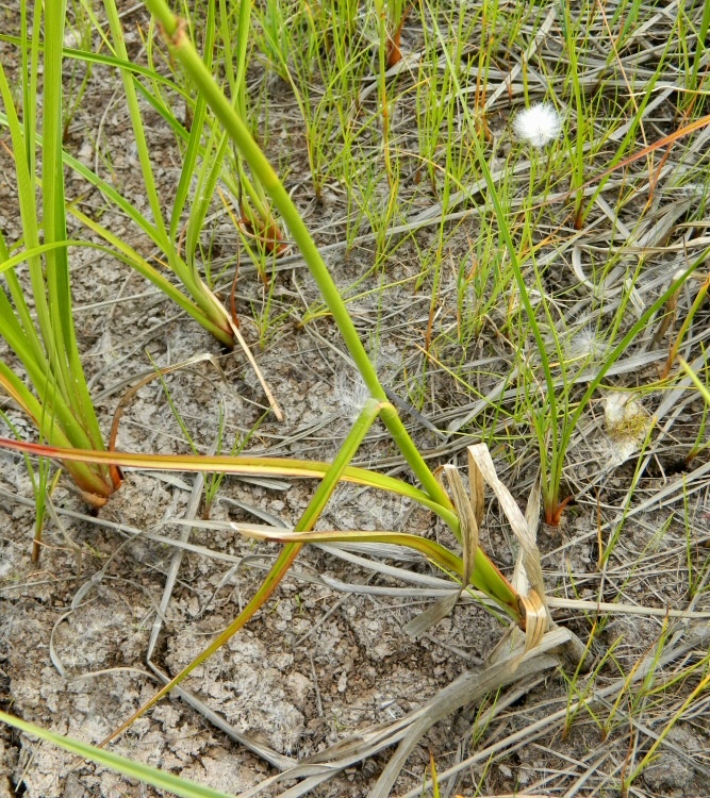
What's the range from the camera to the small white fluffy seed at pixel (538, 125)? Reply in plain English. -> I'd estimate 566 millimeters.
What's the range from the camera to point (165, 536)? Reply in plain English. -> It's roughly 506 millimeters from the lens.
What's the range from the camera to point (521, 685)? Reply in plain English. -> About 472 millimeters from the camera.
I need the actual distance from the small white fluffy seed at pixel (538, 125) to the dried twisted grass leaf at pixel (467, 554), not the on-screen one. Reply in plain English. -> 247 millimeters
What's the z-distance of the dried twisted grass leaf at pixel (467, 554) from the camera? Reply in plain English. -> The depth is 425 millimeters.
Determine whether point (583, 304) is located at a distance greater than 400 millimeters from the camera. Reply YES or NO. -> YES
